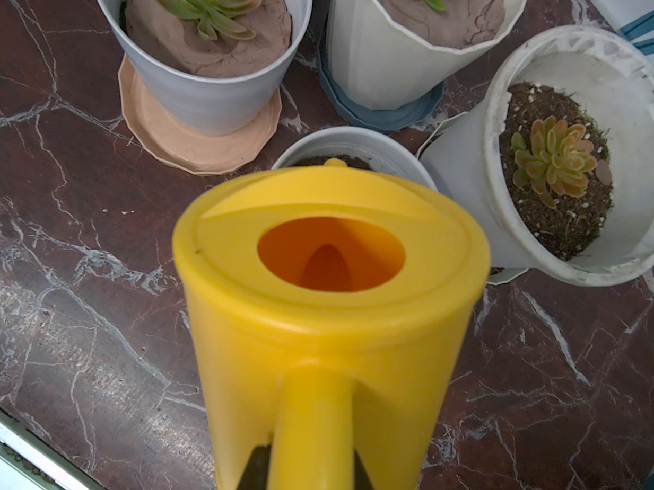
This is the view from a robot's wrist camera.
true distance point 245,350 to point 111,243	0.273 m.
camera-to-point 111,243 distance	0.296 m.
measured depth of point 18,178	0.282 m.
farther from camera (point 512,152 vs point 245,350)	Point 512,152.
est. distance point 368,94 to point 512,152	0.128 m.
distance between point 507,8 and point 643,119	0.130 m.
